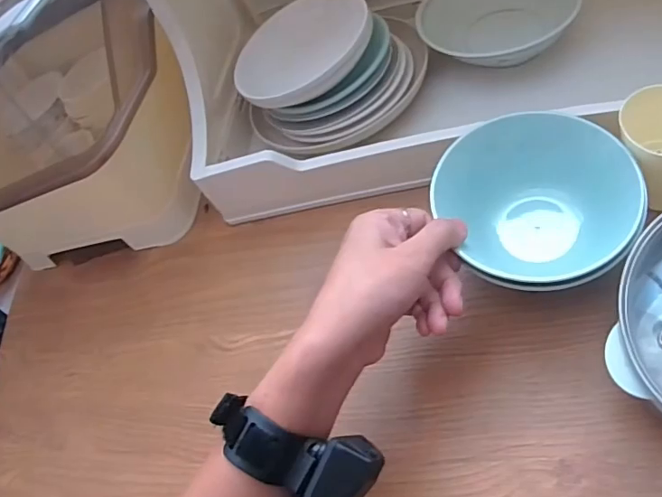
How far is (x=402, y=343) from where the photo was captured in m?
0.426

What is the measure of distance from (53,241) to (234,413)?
0.446 meters

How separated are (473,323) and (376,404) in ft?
0.315

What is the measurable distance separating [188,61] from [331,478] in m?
0.392

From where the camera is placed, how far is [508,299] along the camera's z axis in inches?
15.92

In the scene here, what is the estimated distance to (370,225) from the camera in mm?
346

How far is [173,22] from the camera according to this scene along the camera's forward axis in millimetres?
483

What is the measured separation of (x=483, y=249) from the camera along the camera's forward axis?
403mm

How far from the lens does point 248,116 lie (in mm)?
598

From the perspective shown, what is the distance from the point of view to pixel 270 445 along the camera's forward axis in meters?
0.299

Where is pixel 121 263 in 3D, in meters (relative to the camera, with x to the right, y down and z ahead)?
(-0.239, 0.015, 0.600)

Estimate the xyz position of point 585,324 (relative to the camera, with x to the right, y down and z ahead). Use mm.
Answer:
(181, 55, 370)

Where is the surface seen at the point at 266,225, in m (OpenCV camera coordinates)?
(-0.062, -0.022, 0.537)

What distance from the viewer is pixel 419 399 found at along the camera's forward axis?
1.292 feet

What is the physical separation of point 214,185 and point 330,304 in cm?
24.9

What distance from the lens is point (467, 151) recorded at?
398 millimetres
